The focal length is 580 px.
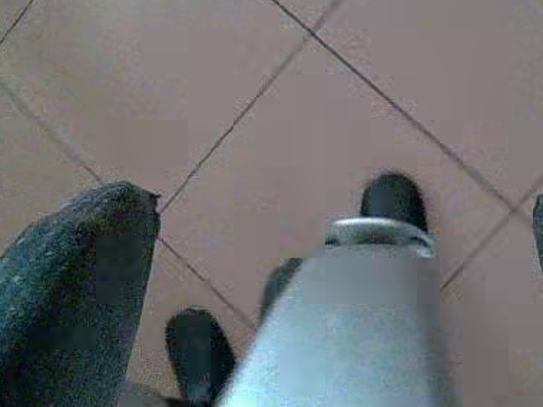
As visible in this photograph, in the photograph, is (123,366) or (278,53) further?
(278,53)

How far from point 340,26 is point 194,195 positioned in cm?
25.5

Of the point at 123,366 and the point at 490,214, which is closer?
the point at 123,366

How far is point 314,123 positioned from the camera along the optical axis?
0.642m

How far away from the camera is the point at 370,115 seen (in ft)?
2.049

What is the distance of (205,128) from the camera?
26.67 inches

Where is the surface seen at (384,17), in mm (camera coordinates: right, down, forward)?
(123, -201, 613)

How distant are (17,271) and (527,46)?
0.607 m

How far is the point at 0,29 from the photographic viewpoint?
0.758 m

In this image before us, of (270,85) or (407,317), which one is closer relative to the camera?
(407,317)

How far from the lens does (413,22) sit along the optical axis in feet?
1.984

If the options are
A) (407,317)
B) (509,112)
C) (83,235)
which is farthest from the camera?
(509,112)

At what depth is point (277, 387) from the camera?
149 millimetres

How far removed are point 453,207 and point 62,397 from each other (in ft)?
1.897

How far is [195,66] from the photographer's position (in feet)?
2.218

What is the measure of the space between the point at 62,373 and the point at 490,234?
0.585 m

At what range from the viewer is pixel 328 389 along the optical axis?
5.73 inches

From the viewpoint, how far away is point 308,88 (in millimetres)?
642

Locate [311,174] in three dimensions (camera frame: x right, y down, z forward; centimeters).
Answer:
(4.5, -3.3, 64.5)

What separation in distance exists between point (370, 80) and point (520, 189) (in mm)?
197

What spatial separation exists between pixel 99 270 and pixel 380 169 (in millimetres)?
564

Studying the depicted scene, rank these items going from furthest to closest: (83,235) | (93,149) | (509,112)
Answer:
(93,149), (509,112), (83,235)

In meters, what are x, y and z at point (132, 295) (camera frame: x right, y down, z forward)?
(-0.022, 0.014, 0.093)
